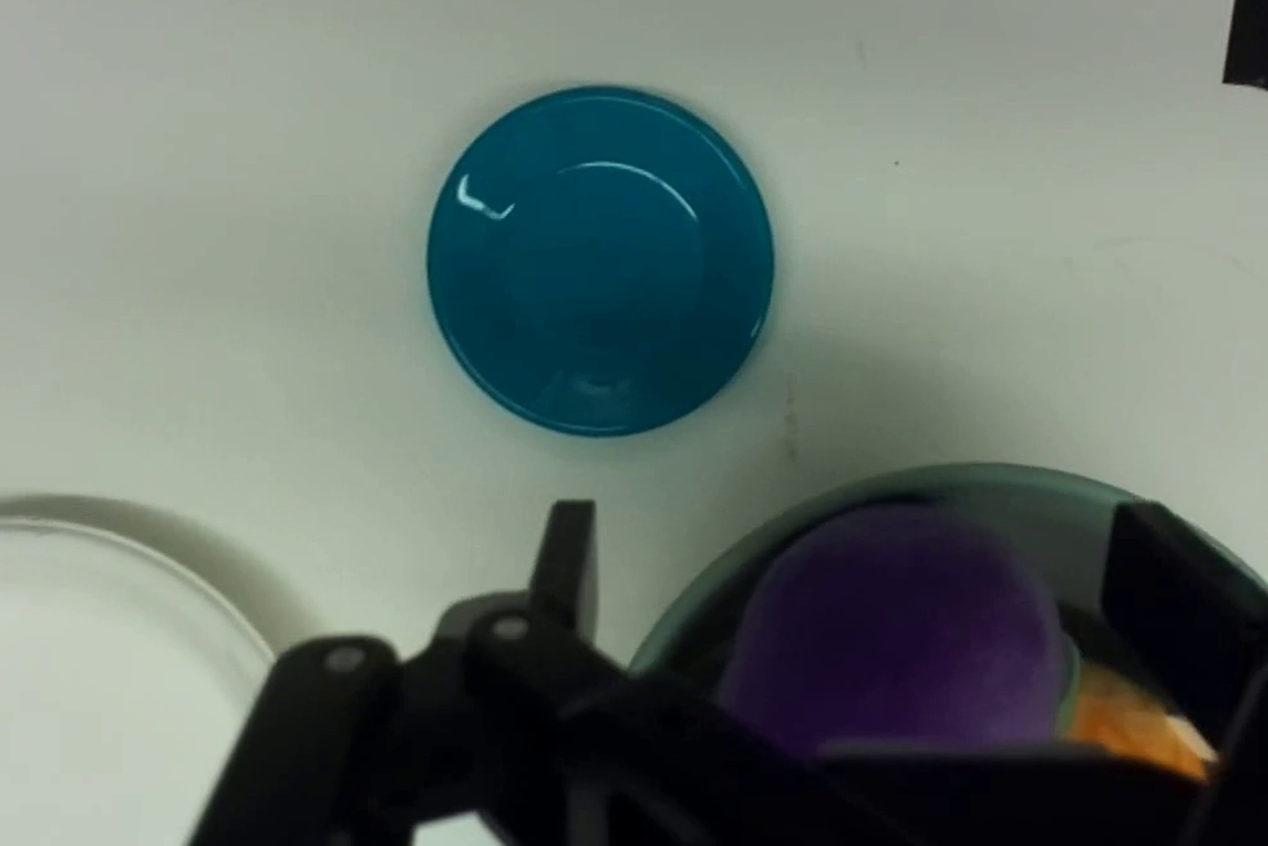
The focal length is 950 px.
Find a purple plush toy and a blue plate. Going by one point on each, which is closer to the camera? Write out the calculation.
Purple plush toy: at (905, 625), depth ≈ 16.7 cm
Blue plate: at (601, 264), depth ≈ 27.8 cm
Compare the depths: 16.7 < 27.8
Closer to the camera: purple plush toy
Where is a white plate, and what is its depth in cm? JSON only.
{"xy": [27, 708], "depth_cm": 28.1}
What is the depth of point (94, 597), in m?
0.28
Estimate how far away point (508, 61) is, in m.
0.28
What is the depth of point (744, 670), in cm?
17.7
